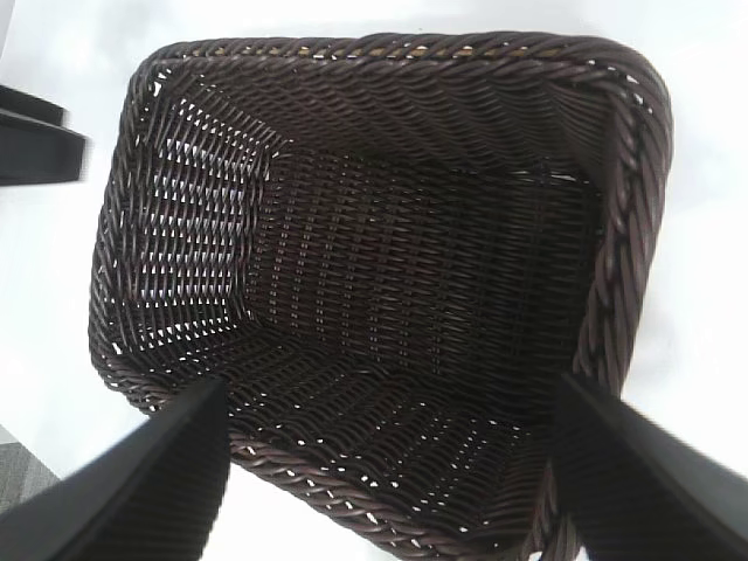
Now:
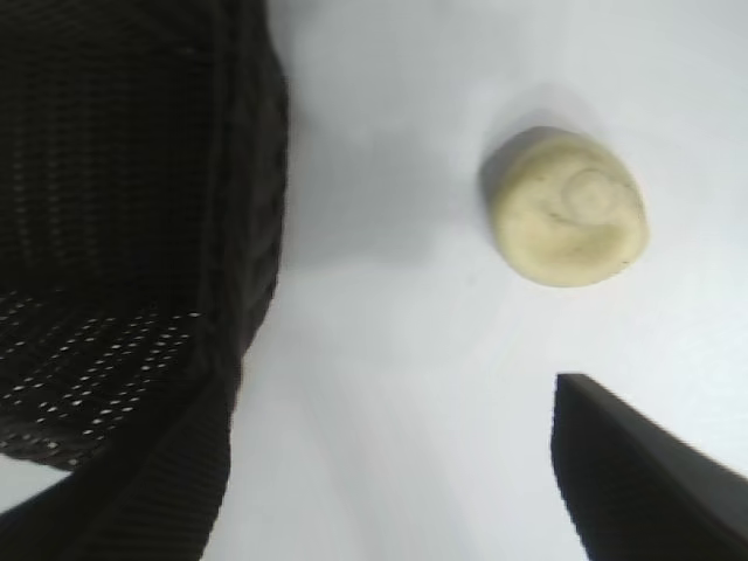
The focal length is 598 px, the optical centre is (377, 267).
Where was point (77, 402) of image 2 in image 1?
[395, 484]
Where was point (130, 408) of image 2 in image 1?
[443, 503]
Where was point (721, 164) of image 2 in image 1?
out of view
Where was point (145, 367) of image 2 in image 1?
[454, 465]
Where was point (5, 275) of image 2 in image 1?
[324, 351]
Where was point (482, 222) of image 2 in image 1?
out of view
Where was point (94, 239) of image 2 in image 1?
[408, 331]
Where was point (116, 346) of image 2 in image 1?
[424, 437]
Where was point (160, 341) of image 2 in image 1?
[465, 443]
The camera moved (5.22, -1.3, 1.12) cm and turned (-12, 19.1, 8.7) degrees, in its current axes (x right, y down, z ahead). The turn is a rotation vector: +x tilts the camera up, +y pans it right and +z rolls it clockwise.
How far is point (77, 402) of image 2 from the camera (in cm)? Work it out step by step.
In image 1: (395, 484)
Lens distortion: small
Without the rotation = (395, 484) rotated by (12, -19.1, -8.7) degrees = (218, 365)
Shift in x = 218 − 77 = 141 px
Pixels from centre = 218 − 377 = -159 px
Depth = (focal length × move right − pixels from centre × move ahead) ÷ shift = (598 × 5.22 − (-159) × 1.12) ÷ 141 = (3121.56 − (-178.08)) ÷ 141 = 3299.64 ÷ 141 = 23.4 cm
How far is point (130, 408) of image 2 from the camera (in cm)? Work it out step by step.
In image 1: (443, 503)
Lens distortion: small
Without the rotation = (443, 503) rotated by (12, -19.1, -8.7) degrees = (268, 372)
Shift in x = 268 − 130 = 138 px
Pixels from centre = 268 − 377 = -109 px
Depth = (focal length × move right − pixels from centre × move ahead) ÷ shift = (598 × 5.22 − (-109) × 1.12) ÷ 138 = (3121.56 − (-122.08)) ÷ 138 = 3243.64 ÷ 138 = 23.5 cm
